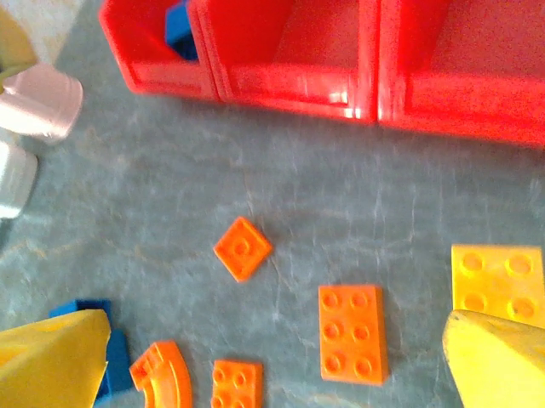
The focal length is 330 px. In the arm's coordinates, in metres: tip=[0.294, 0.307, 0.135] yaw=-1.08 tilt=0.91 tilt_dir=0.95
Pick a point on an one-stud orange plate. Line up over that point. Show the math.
One-stud orange plate: at (243, 248)
Going straight down, the gripper lands at: (367, 320)
Gap right in the image ≈ -0.085 m
Gap up in the image ≈ 0.047 m
Image right, in the arm's axes = (cos(yaw), sin(yaw)) = (cos(-1.08), sin(-1.08)) = (0.471, -0.882)
Image up, in the arm's axes = (-sin(yaw), cos(yaw)) = (0.882, 0.471)
Move = gap right × image right + gap up × image up = -0.085 × (0.471, -0.882) + 0.047 × (0.882, 0.471) = (0.001, 0.097) m
New position = tip + move = (0.294, 0.307) + (0.001, 0.097) = (0.295, 0.404) m
Length of the move = √(0.001² + 0.097²) = 0.097 m
Already lined up (within 0.02 m)? 0.097 ≥ 0.02, so no
